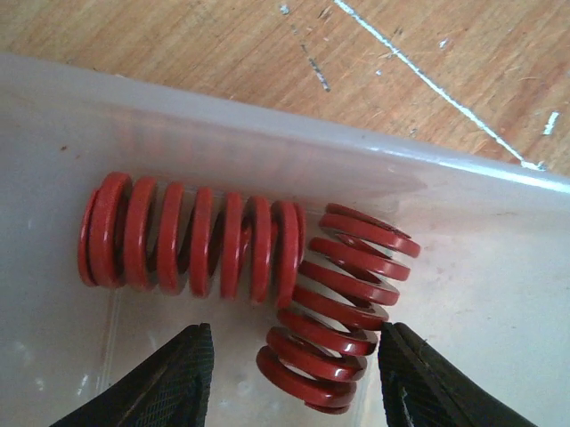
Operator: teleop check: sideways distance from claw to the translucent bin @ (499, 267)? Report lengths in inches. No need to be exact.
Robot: Right 3 inches
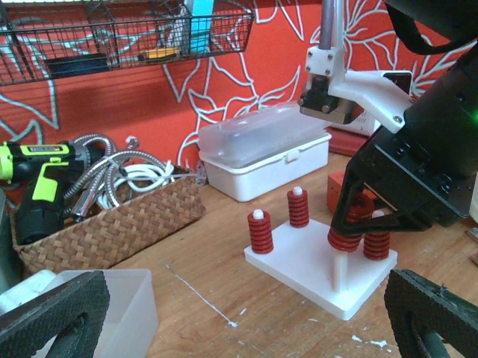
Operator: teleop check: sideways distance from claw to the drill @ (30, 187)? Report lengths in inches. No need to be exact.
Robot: Left 12 inches
